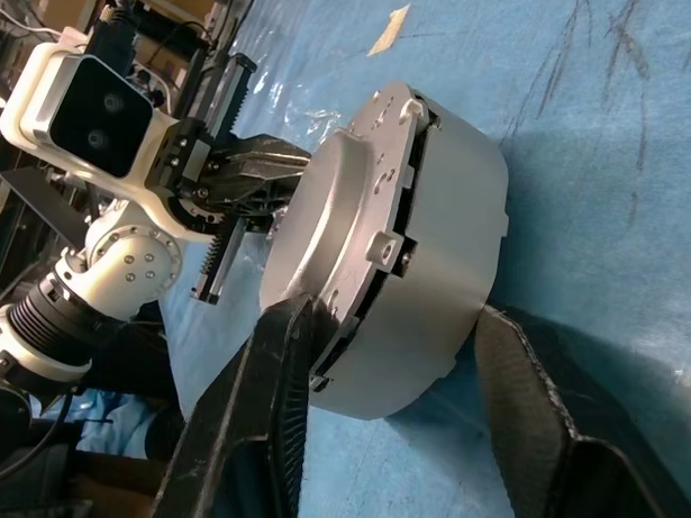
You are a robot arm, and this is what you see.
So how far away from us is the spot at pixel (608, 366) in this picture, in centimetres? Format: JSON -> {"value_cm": 9}
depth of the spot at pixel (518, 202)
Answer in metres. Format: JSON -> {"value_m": 0.12}
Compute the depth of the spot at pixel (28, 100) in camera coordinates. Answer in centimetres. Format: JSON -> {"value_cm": 17}
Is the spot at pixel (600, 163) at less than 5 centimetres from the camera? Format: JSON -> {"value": false}
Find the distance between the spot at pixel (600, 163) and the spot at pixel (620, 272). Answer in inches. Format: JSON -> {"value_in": 1}
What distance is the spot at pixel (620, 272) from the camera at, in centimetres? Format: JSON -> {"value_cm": 9}
